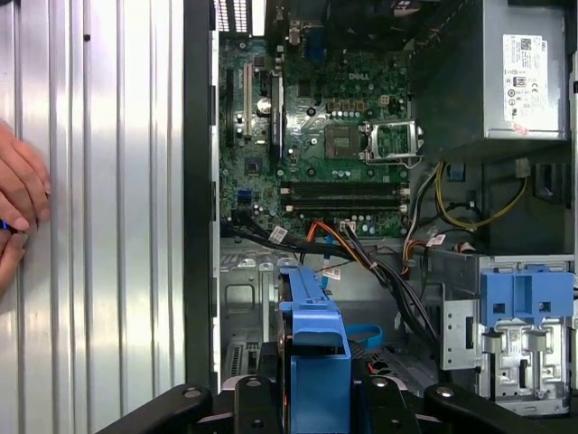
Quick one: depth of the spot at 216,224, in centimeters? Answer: Roughly 28.9cm.
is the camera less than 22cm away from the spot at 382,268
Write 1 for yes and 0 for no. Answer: 0
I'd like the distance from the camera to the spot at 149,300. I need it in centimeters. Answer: Maybe 44.6cm.
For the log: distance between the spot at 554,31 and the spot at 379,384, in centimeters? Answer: About 37.5cm.
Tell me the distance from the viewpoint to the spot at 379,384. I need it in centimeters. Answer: That's 11.0cm.
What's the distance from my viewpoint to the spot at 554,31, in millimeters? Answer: 322mm from the camera.
